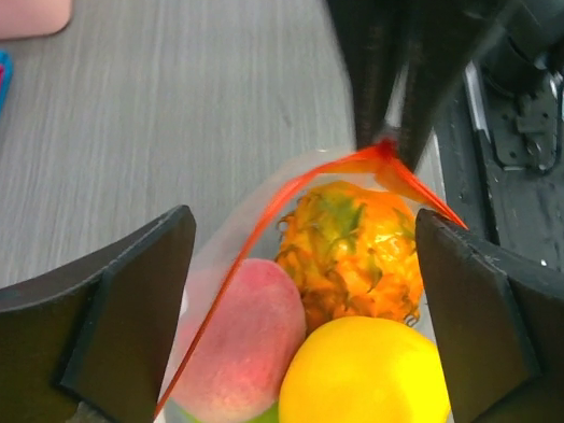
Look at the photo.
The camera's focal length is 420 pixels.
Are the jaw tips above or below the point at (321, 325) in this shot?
above
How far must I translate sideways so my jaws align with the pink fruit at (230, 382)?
3.5 centimetres left
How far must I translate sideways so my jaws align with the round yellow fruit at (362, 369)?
2.2 centimetres right
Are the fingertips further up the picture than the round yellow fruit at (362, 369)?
yes
